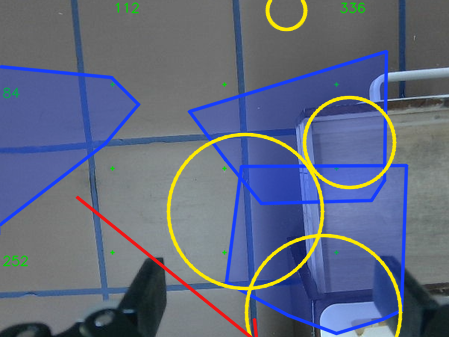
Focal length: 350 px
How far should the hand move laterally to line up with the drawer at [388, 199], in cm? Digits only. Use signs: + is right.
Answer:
15.4
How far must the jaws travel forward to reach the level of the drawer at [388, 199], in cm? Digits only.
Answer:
25.7
